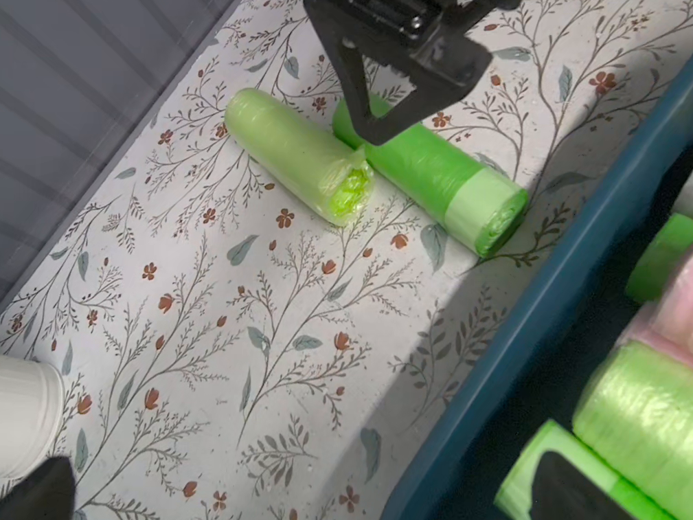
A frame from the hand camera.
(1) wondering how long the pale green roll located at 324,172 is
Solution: 13.9 cm.
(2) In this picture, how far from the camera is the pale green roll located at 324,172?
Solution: Estimated at 32.0 cm.
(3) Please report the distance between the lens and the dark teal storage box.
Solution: The dark teal storage box sits about 22.2 cm away.
